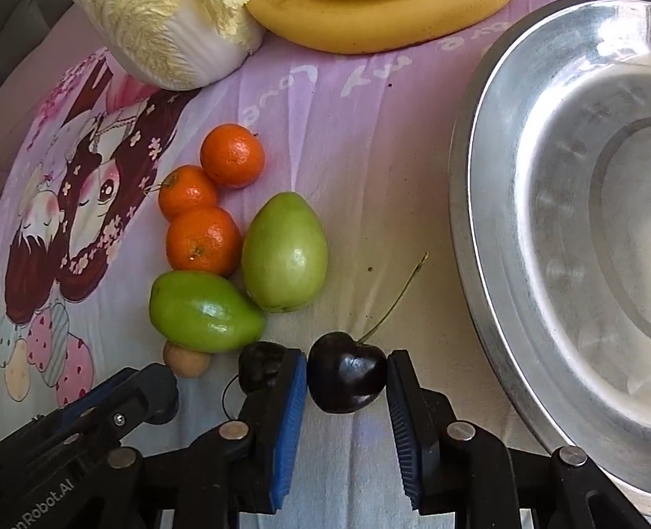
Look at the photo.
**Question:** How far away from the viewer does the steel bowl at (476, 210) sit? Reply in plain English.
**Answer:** I'd estimate 12.2 centimeters.

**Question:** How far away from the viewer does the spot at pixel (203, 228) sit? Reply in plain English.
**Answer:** I'd estimate 17.3 centimeters.

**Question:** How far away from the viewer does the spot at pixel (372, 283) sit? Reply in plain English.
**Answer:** I'd estimate 15.8 centimeters.

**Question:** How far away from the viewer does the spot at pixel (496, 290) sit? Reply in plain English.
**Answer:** I'd estimate 11.5 centimeters.

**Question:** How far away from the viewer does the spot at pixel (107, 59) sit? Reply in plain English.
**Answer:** I'd estimate 37.3 centimeters.

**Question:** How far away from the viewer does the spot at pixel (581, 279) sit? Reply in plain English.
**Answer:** I'd estimate 12.3 centimeters.

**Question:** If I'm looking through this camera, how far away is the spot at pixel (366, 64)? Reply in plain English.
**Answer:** It's roughly 19.5 centimeters from the lens.

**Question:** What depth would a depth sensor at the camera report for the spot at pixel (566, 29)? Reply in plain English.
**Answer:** Roughly 12.2 centimeters from the viewpoint.

